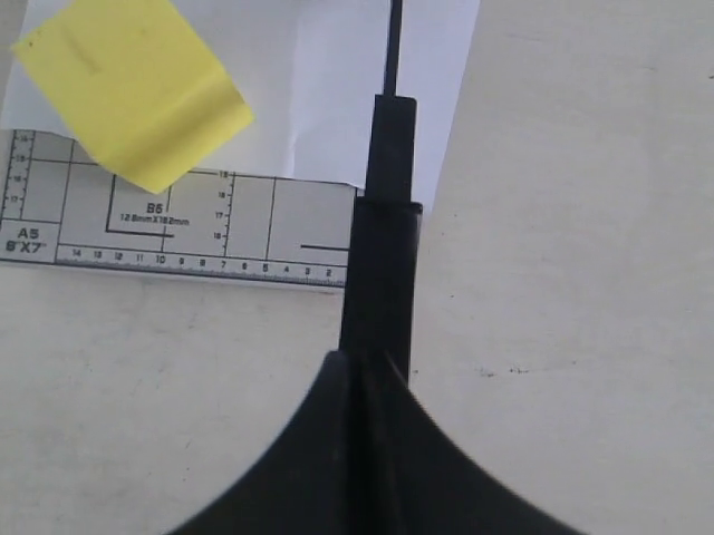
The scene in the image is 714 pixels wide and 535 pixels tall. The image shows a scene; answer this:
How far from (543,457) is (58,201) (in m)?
0.271

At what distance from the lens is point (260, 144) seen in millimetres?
266

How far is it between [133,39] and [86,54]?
1.9 centimetres

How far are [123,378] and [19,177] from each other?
4.46 inches

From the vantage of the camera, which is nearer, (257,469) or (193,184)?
(257,469)

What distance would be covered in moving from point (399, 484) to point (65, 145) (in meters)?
0.259

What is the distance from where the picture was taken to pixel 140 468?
0.288 meters

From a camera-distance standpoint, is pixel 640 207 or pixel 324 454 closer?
pixel 324 454

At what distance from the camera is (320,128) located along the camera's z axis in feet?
0.871

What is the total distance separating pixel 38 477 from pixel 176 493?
0.241 feet

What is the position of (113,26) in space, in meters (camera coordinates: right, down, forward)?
(-0.092, -0.083, 0.212)

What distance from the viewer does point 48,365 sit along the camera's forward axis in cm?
29.5

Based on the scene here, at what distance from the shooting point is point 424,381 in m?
0.287

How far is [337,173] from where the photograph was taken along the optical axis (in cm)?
26.3

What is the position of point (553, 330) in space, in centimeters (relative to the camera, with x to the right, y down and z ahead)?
(10.3, 4.5, 28.7)

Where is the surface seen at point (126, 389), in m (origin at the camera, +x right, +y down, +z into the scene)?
(-0.121, 0.077, 0.292)

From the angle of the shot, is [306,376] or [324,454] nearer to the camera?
[324,454]

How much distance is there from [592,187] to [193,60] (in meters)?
0.209

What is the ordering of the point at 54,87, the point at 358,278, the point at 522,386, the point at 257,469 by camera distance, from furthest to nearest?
the point at 522,386 > the point at 54,87 > the point at 358,278 > the point at 257,469

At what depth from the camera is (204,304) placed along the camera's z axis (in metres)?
0.296

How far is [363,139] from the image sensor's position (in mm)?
264

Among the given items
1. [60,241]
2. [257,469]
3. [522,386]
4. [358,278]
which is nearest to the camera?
[257,469]

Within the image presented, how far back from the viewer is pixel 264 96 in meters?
0.268
